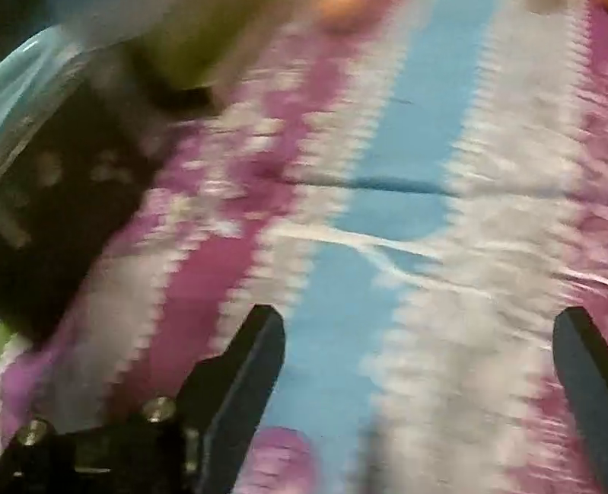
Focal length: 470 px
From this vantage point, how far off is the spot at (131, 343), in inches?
9

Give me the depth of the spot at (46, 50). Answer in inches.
14

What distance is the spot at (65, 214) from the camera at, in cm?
28

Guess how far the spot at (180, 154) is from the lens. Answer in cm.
33

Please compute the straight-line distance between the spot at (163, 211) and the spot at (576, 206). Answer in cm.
25

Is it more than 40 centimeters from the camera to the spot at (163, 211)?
Nope

